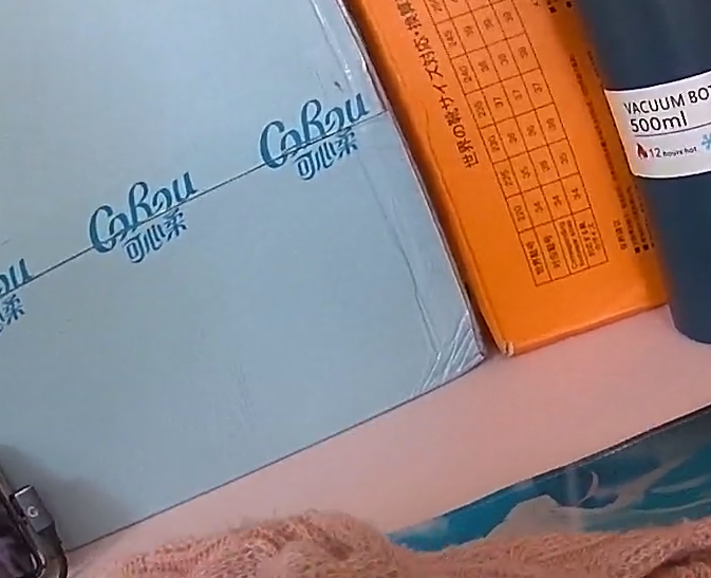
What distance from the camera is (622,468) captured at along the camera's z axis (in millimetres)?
273

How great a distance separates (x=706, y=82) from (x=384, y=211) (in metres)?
0.16

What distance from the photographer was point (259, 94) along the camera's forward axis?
35.4cm

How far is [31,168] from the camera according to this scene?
0.34 metres

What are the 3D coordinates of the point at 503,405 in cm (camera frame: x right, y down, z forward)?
(6.9, 5.2, 35.8)

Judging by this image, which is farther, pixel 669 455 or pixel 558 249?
pixel 558 249

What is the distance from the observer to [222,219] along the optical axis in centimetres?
36.2

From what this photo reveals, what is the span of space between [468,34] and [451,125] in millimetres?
45

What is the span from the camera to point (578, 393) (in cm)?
34.2

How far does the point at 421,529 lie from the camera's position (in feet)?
0.94

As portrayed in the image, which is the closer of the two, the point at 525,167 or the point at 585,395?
the point at 585,395

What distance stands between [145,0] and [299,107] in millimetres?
87

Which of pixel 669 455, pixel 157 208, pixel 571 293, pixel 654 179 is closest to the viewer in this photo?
pixel 669 455

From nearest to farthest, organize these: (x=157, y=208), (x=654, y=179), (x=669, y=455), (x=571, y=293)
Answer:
1. (x=669, y=455)
2. (x=654, y=179)
3. (x=157, y=208)
4. (x=571, y=293)

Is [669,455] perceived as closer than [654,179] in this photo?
Yes

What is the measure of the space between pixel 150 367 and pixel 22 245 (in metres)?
0.09

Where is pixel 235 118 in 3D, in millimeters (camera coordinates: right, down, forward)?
(-53, -79, 354)

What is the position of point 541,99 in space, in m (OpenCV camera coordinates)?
(0.089, -0.091, 0.363)

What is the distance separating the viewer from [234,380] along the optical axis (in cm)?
37.8

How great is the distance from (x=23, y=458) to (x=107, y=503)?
4.9cm

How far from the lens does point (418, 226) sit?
38.1cm

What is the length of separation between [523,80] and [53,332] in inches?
9.96

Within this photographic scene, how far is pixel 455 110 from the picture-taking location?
1.207 ft
